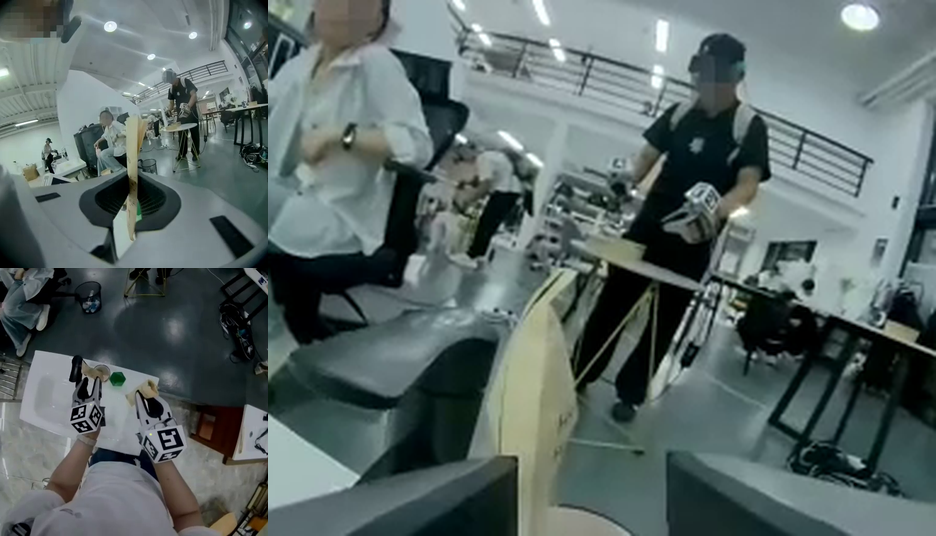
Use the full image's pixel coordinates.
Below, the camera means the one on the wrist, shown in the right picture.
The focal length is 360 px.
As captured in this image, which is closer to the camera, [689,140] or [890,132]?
[689,140]

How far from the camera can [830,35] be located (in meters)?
4.747

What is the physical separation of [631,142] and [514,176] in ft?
9.864

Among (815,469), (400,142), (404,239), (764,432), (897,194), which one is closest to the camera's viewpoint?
(400,142)

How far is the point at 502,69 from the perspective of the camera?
20.715 ft

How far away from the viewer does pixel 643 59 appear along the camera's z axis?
6293mm

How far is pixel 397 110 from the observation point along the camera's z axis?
84.9 centimetres

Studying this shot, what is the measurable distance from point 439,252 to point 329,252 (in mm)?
2855

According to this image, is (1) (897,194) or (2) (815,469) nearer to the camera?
(2) (815,469)

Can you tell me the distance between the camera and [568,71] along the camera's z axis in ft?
20.468

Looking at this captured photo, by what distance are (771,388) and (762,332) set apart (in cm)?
81.0

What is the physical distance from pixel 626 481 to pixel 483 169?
10.176 ft

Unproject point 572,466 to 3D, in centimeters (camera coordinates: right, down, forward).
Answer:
(-9.5, 64.9, 111.2)

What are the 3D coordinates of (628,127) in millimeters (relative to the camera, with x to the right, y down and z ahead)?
(444, -2327, 5875)

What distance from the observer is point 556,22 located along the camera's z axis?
6541mm

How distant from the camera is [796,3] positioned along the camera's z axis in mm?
4538

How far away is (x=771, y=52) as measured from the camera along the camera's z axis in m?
5.634

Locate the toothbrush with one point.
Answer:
(535, 390)
